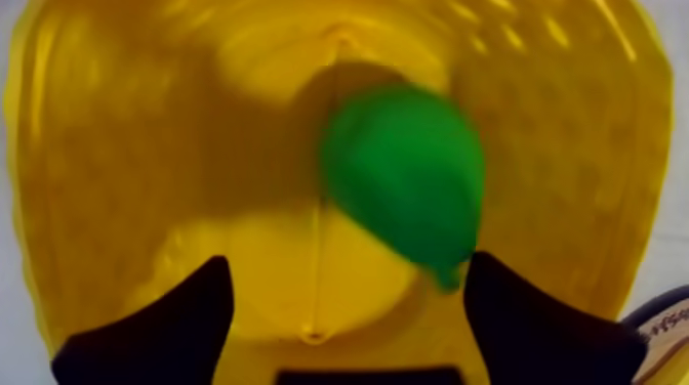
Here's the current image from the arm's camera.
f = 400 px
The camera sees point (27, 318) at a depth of 21.1 cm.
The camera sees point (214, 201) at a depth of 19.1 cm.
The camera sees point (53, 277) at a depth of 9.4 cm.
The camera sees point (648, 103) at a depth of 9.7 cm.
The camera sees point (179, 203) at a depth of 17.6 cm.
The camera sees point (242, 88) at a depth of 17.5 cm.
